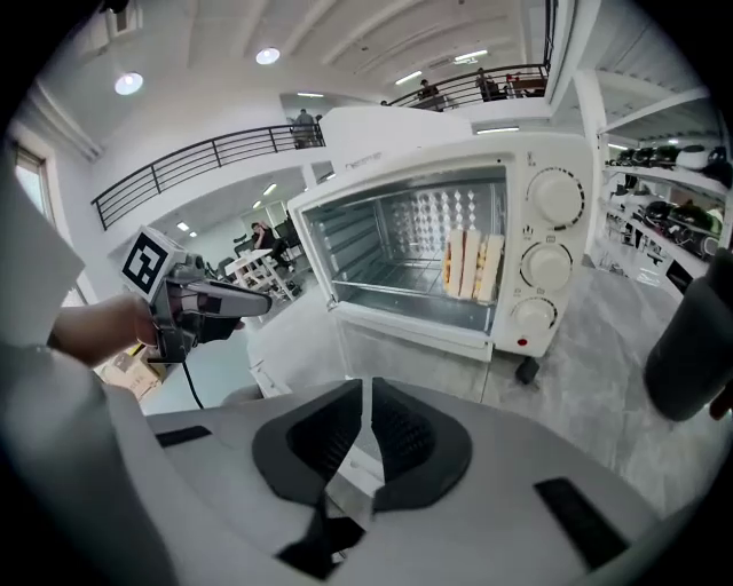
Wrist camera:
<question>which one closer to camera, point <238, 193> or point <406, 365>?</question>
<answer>It looks like point <406, 365> is nearer.</answer>
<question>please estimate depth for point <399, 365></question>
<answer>25.8 cm or so.</answer>
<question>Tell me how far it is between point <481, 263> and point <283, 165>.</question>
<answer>About 509.5 cm.</answer>
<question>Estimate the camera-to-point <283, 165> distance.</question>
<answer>The camera is 346.5 cm from point <283, 165>.</answer>
